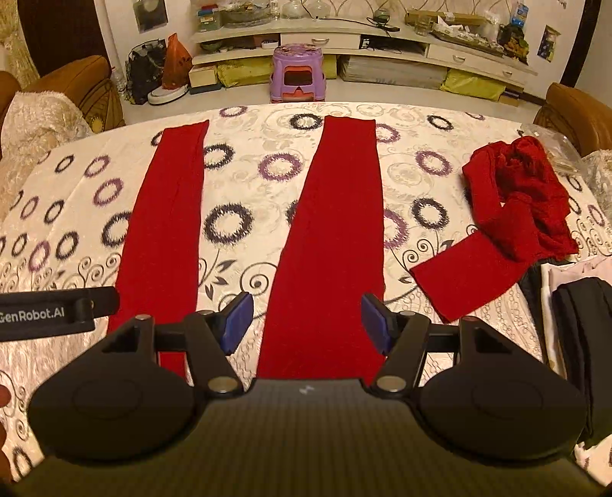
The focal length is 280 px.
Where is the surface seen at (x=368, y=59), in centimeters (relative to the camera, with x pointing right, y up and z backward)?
(37.9, 108.9, -149.7)

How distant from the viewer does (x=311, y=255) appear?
341 millimetres

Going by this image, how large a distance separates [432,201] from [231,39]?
1.693m

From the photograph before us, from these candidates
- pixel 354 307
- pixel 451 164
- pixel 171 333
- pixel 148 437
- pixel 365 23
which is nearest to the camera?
pixel 148 437

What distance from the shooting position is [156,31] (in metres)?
1.381

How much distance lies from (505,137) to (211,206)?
25.70 inches

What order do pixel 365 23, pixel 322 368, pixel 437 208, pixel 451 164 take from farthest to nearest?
pixel 365 23, pixel 451 164, pixel 437 208, pixel 322 368

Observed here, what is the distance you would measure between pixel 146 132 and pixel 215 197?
11.52 inches

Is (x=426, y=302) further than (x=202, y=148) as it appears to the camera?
No

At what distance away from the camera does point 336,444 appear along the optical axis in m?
0.040

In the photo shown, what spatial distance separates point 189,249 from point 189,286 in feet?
0.171

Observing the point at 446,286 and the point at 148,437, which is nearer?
the point at 148,437

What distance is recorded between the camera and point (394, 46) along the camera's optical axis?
147.7 centimetres

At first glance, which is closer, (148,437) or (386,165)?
(148,437)

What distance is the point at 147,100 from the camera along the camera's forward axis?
1575mm

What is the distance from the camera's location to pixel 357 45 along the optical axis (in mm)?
1423

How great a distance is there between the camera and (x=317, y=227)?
363 mm

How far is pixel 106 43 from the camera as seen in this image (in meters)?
1.354

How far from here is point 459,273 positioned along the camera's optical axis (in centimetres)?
32.1

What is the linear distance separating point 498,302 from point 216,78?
1841mm

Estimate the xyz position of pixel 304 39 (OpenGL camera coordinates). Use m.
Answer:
(-0.019, 1.148, -1.385)

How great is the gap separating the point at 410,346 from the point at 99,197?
1.730 ft

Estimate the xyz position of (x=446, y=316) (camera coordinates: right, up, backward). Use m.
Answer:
(0.158, -0.094, -0.288)
